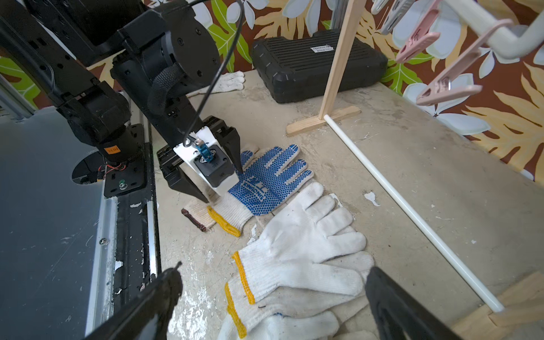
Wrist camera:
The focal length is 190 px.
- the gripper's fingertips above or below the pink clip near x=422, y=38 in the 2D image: below
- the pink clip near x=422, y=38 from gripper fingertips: 27 centimetres
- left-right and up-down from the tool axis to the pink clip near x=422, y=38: right by 16 centimetres, then up by 11 centimetres
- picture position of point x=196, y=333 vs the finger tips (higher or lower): lower
